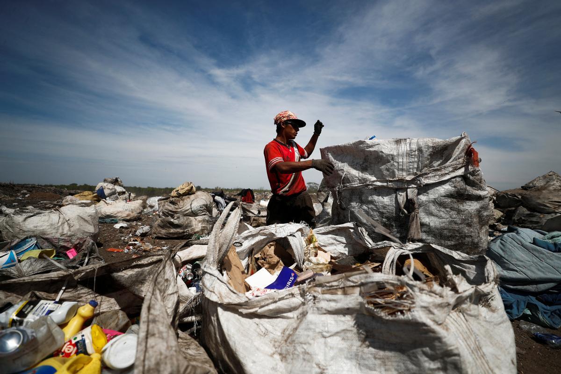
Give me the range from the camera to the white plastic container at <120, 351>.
1.09 m
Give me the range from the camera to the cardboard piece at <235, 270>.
1.49 m
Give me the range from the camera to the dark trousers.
2.42 m
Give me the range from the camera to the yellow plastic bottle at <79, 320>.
1.29 m
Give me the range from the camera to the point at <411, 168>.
1.76 m
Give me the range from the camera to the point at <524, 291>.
1.97 m
